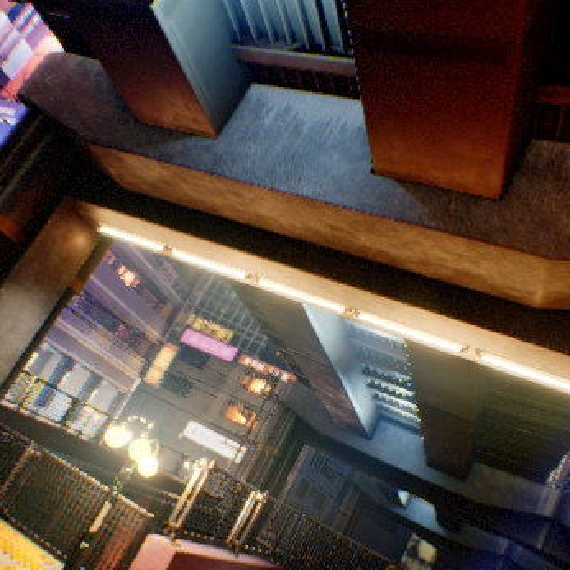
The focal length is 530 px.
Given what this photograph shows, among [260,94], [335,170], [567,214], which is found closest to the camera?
[567,214]

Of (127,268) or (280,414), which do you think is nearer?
(280,414)

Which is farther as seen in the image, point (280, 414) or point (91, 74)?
point (280, 414)

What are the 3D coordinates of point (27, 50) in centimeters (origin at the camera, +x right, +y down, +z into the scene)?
(-1389, -1228, 3132)

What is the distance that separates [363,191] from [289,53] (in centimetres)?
286

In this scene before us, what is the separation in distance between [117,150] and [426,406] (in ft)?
43.6

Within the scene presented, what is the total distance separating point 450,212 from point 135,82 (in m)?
6.38

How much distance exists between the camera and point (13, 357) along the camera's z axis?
43.0ft

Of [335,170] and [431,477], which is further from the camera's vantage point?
[431,477]

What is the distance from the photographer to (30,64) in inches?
1186

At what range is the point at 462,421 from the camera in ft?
59.2

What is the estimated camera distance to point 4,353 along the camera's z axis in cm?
1284

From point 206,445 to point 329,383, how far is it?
25006 mm

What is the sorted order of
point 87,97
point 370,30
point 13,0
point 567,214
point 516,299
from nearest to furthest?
point 370,30 → point 567,214 → point 516,299 → point 87,97 → point 13,0

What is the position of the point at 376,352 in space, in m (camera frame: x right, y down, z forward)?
(3.57, 2.70, 20.04)

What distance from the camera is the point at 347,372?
2163cm

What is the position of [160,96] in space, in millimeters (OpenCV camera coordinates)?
(-2317, -3404, 10632)

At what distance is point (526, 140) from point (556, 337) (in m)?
3.14

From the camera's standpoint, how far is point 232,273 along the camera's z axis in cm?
1202

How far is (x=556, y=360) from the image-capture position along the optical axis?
8.39 m

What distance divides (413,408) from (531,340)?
57.0 feet

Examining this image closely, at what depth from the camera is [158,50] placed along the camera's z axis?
31.3 ft

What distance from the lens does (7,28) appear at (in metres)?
30.2
